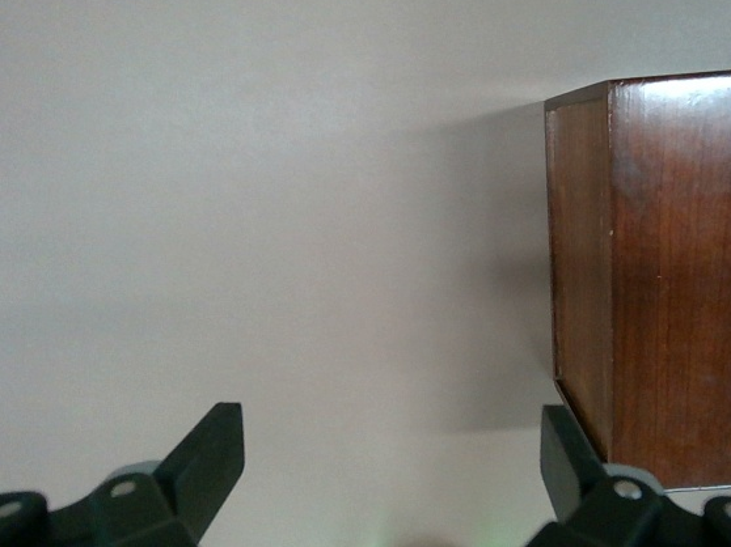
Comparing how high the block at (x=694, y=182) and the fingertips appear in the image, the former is higher.
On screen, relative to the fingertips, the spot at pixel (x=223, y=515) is lower.
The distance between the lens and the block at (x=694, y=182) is 381 mm.
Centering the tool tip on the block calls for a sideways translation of 215 mm right.
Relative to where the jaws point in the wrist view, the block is 86 mm up.
